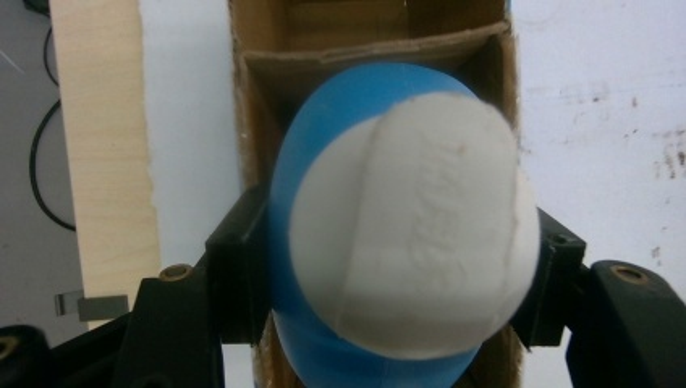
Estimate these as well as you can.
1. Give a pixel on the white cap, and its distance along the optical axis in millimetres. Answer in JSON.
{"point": [413, 235], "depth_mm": 60}
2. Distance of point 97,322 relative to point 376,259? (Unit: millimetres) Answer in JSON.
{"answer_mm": 341}
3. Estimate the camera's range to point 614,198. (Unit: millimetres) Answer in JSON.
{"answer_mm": 285}
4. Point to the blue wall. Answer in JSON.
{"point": null}
